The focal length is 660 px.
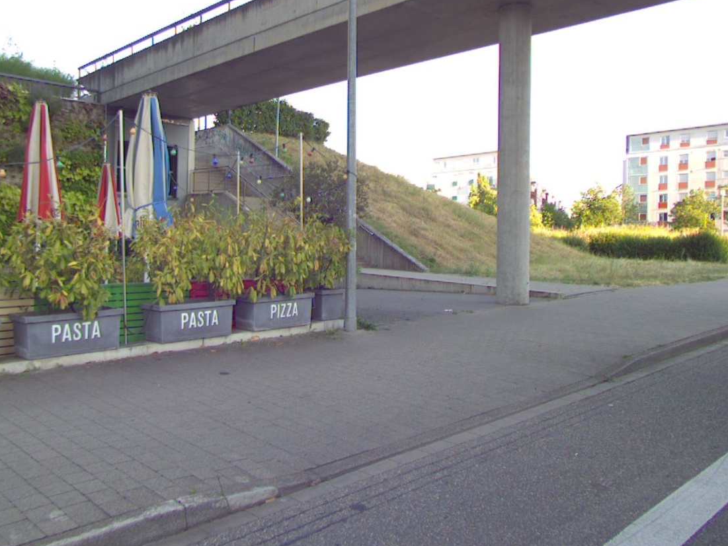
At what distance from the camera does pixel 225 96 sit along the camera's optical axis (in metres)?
20.2

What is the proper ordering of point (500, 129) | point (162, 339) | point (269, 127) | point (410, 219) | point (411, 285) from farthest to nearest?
point (269, 127), point (410, 219), point (411, 285), point (500, 129), point (162, 339)

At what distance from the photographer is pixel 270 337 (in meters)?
8.10

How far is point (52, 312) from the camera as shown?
6576 mm

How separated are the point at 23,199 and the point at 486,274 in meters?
12.2

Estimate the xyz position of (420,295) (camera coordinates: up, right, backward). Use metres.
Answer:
(-0.45, 1.17, -14.18)

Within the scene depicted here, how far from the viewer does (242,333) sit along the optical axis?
802 centimetres

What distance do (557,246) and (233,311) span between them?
27.3 meters

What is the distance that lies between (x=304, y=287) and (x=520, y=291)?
539 cm

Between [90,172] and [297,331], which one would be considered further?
[90,172]

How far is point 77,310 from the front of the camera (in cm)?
648

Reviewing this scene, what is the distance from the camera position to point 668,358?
27.2 ft

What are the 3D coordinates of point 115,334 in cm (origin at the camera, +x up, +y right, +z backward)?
(-62, -260, -667)

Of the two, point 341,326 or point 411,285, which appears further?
point 411,285

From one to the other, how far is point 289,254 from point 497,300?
5953 mm

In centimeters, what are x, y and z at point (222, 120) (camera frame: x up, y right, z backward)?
(623, -603, -2720)

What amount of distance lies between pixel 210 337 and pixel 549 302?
7264mm

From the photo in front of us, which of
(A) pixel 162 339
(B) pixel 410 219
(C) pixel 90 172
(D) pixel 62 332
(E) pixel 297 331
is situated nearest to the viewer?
(D) pixel 62 332

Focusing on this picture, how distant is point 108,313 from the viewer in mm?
6570

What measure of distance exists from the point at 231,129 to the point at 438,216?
9380 mm

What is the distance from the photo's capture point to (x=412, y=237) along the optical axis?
895 inches

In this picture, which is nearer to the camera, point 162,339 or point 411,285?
point 162,339

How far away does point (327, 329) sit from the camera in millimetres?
8799
